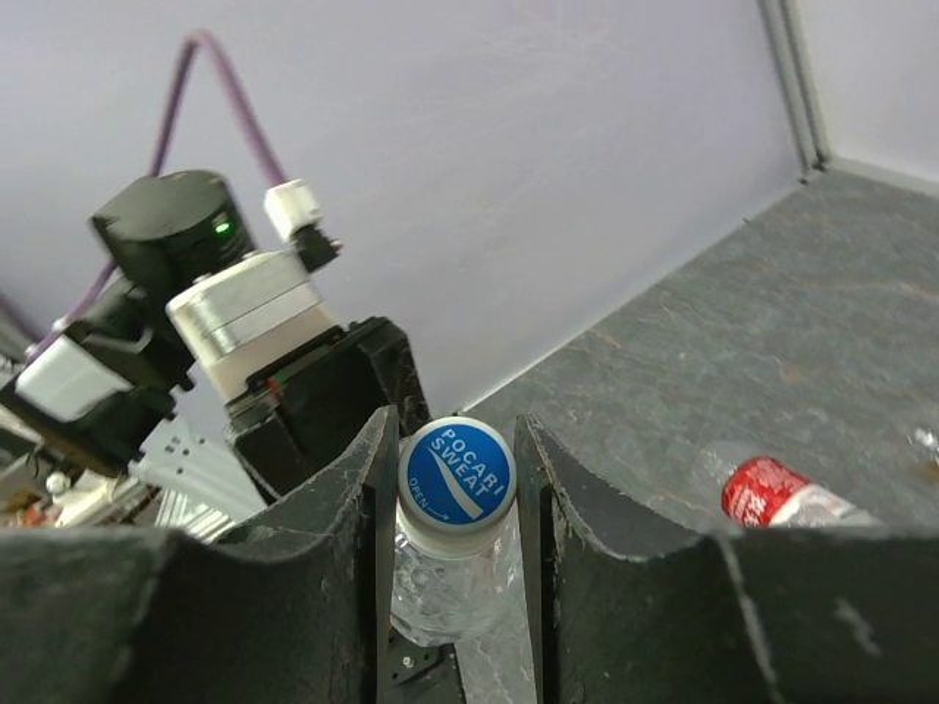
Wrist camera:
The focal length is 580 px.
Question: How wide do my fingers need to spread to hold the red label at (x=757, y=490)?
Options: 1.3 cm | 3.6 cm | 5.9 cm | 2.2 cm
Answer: 5.9 cm

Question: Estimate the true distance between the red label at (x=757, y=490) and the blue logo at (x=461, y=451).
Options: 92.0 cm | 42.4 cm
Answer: 42.4 cm

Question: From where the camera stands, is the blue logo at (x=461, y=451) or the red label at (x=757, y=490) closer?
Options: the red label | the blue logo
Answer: the blue logo

